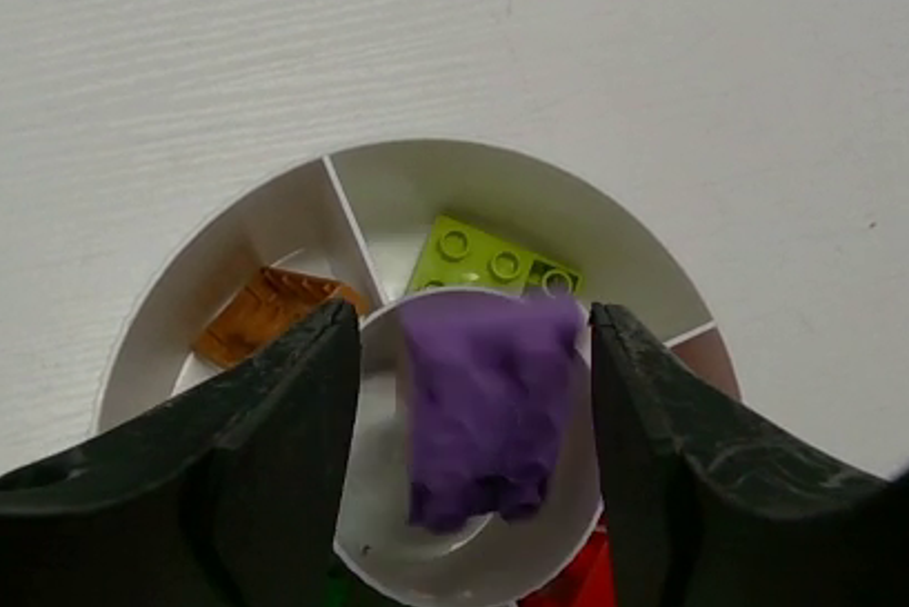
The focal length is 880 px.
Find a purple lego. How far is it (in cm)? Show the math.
Location: (492, 359)
Edges: (412, 413), (570, 413)
Size in the image = 570 - 412 = 158 px
Actual size: about 2.7 cm
Depth = focal length * actual size / size in the image = 880 * 2.7 / 158 = 15.0 cm
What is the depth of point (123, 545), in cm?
6.1
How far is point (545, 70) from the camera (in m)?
0.333
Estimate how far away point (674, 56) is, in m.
0.347
